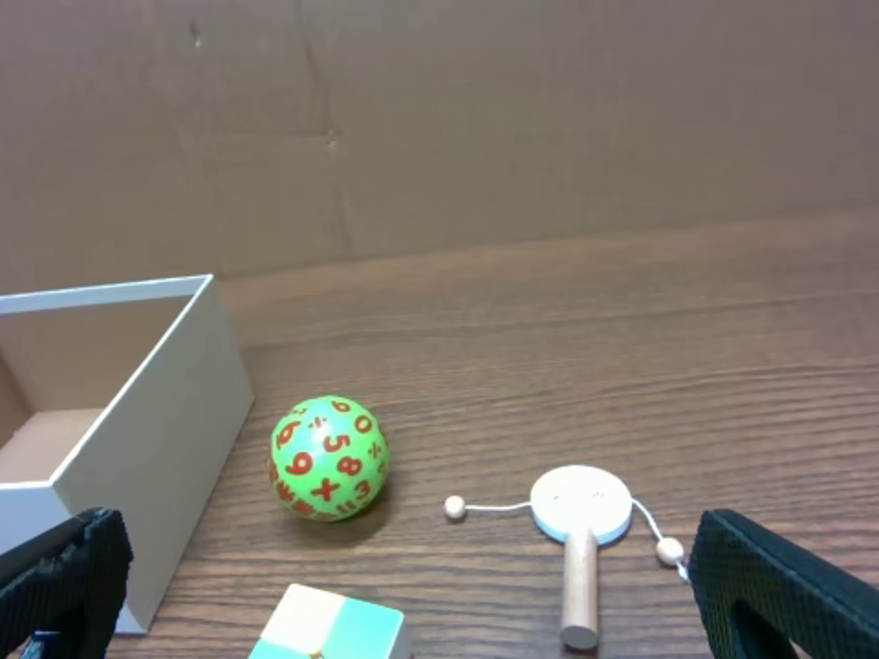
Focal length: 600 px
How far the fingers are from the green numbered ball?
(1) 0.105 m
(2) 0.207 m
(2)
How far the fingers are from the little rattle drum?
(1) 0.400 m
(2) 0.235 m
(2)
